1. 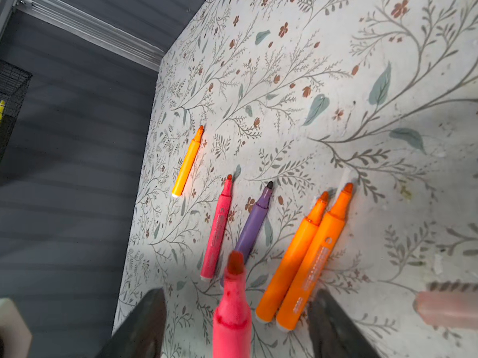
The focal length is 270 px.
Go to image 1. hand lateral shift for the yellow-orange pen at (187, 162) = left 8 cm
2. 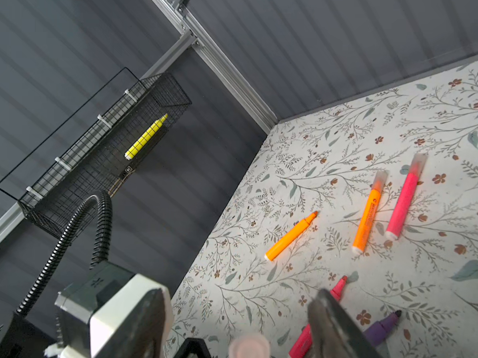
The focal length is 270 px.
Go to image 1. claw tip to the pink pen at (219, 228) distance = 24 cm
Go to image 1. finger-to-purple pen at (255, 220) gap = 18 cm
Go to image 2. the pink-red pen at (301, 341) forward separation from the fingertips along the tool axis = 14 cm
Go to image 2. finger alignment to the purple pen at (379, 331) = right 15 cm / down 20 cm
